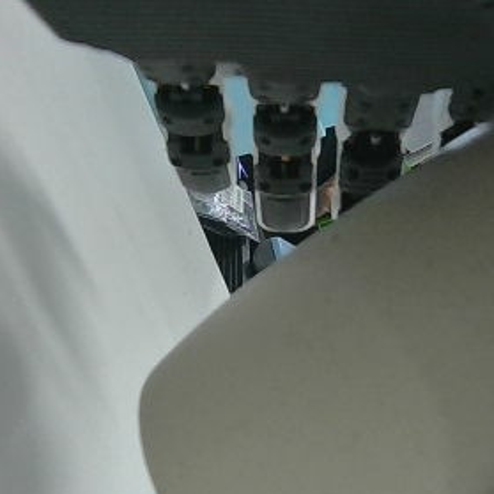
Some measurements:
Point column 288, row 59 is 104mm above the work surface.
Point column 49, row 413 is 0mm above the work surface.
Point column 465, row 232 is 118mm above the work surface.
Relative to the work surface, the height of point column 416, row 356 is 106mm.
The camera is 109mm above the work surface.
